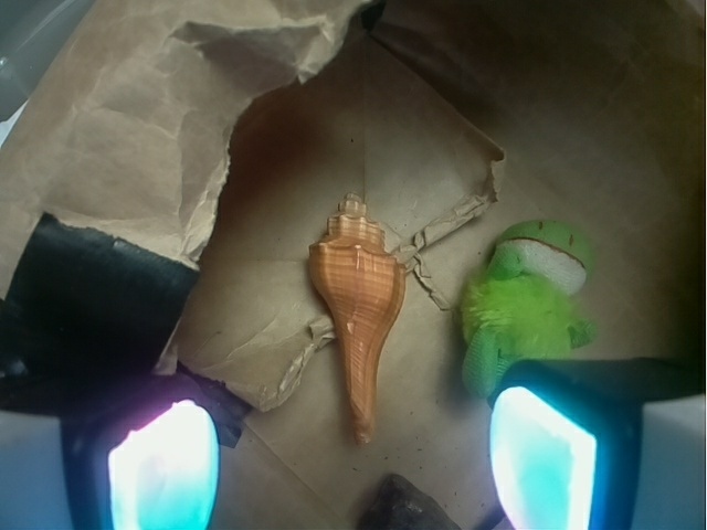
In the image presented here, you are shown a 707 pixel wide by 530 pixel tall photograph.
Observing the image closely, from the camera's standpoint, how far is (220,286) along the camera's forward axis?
0.144 meters

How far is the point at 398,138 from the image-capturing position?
157 mm

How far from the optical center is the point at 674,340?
0.151m

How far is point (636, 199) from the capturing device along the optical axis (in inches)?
5.69

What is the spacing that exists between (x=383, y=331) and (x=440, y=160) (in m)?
0.081

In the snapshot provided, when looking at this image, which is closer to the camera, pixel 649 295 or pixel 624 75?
pixel 624 75

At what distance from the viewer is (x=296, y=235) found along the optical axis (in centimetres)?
14.8

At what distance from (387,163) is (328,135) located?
0.028 metres

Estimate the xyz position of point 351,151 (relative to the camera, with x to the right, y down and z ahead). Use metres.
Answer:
(0.007, -0.051, 0.155)

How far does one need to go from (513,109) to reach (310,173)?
90 mm

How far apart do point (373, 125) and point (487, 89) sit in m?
0.051

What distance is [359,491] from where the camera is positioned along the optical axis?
0.461ft

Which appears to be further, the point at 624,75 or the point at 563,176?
the point at 563,176

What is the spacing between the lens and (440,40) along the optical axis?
5.79 inches

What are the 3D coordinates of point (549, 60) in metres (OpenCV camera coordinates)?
(0.082, -0.081, 0.132)

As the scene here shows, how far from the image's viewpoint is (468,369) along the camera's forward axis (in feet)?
0.421

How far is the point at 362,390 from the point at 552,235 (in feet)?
0.296

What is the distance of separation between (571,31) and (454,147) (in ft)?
0.193

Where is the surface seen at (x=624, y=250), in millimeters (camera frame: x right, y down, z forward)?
(127, -9, 152)

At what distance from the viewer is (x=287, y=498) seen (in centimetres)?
13.8
